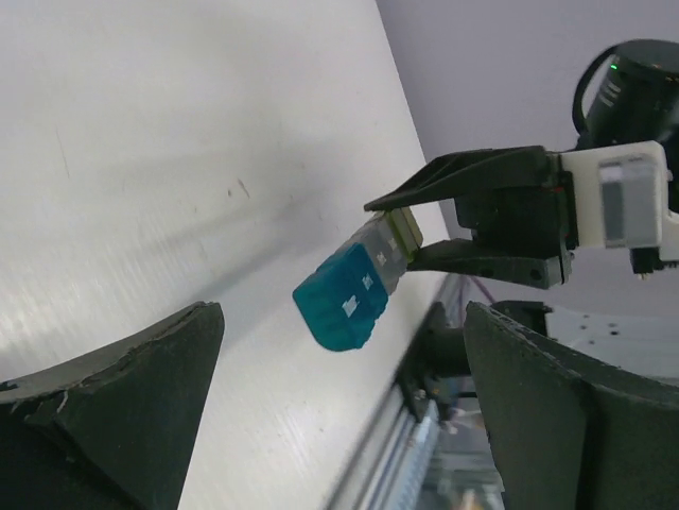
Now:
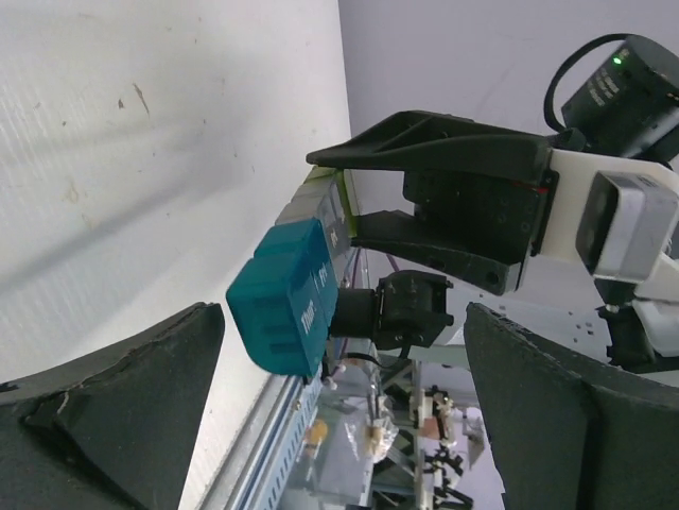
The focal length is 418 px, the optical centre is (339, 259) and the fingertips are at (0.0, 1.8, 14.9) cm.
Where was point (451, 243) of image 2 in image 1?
[495, 252]
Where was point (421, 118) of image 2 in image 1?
[452, 157]
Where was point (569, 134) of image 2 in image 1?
[581, 137]
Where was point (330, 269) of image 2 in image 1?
[376, 279]
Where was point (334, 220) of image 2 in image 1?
[382, 246]
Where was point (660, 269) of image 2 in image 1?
[666, 228]
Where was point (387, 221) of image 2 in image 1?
[446, 247]
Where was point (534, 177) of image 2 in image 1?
[544, 180]
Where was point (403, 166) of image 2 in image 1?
[440, 196]
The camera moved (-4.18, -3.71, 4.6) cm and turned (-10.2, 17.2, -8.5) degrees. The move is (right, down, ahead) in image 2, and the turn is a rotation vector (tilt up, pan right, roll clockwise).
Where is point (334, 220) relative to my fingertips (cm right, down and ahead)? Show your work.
In image 1: (382, 246)
Lens distortion: small
Corrected for the turn = (382, 246) rotated by (10.2, -17.2, 8.5) degrees = (262, 167)
Parallax in x = 262 - 334 = -72 px
Pixels from centre = 262 - 339 = -77 px
Depth = (focal length × move right - pixels from centre × move ahead) / parallax = (418 × (-4.18) - (-77) × 4.6) / (-72) = (-1747.24 - (-354.2)) / (-72) = -1393.04 / (-72) = 19.3 cm
Right of the camera = (x - centre x) × depth / focal length = (334 - 339) × 19.3 / 418 = -0.2 cm
Down from the camera = (y - centre y) × depth / focal length = (220 - 259) × 19.3 / 418 = -1.8 cm
From the fingertips = (right, down, depth) - fingertips = (-0.2, -1.8, 19.3) - (0.0, 1.8, 14.9) = (-0.2, -3.6, 4.4) cm
Between the fingers? no
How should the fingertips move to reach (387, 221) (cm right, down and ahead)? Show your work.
In image 1: (446, 247)
Lens distortion: small
Corrected for the turn = (446, 247) rotated by (10.2, -17.2, 8.5) degrees = (325, 179)
Parallax in x = 325 - 387 = -62 px
Pixels from centre = 325 - 339 = -14 px
Depth = (focal length × move right - pixels from centre × move ahead) / parallax = (418 × (-4.18) - (-14) × 4.6) / (-62) = (-1747.24 - (-64.4)) / (-62) = -1682.84 / (-62) = 27.1 cm
Right of the camera = (x - centre x) × depth / focal length = (387 - 339) × 27.1 / 418 = 3.1 cm
Down from the camera = (y - centre y) × depth / focal length = (221 - 259) × 27.1 / 418 = -2.5 cm
From the fingertips = (right, down, depth) - fingertips = (3.1, -2.5, 27.1) - (0.0, 1.8, 14.9) = (3.1, -4.3, 12.2) cm
Between the fingers? no
